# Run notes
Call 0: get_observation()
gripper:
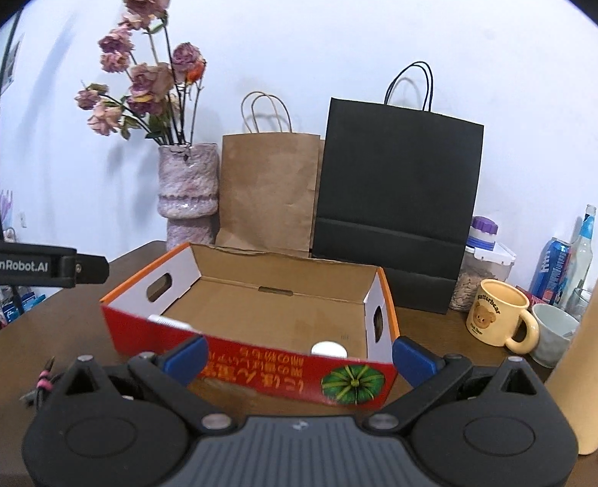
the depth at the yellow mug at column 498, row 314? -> That's 33.4 cm.
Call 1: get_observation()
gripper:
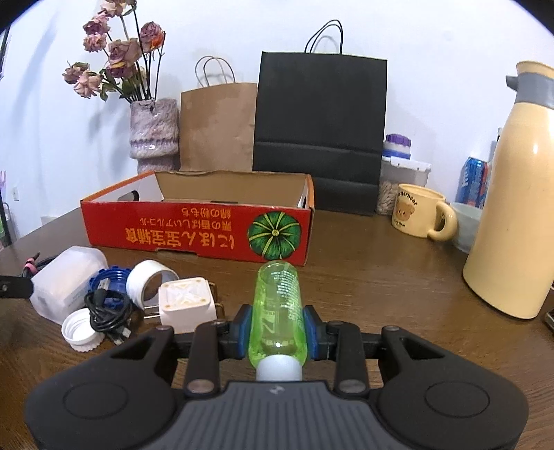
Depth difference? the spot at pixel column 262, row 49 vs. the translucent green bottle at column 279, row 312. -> The spot at pixel column 262, row 49 is farther by 35.3 cm.
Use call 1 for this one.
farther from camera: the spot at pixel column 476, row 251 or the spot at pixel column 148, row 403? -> The spot at pixel column 476, row 251 sits farther back.
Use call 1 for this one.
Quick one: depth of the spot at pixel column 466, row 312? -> Somewhere near 22.2 cm.
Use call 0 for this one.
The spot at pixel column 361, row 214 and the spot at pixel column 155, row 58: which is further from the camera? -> It would be the spot at pixel column 155, row 58.
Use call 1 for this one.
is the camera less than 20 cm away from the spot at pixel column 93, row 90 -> no
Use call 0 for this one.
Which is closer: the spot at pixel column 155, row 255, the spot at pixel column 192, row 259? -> The closer one is the spot at pixel column 192, row 259.
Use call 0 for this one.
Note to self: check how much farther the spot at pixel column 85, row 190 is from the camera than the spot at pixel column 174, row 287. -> About 34.3 cm further away.
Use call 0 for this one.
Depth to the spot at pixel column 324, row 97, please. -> The depth is 50.0 cm.
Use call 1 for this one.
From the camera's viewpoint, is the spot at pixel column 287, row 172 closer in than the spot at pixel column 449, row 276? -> no
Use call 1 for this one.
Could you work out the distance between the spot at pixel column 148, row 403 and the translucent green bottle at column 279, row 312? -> Straight line: 8.4 cm.
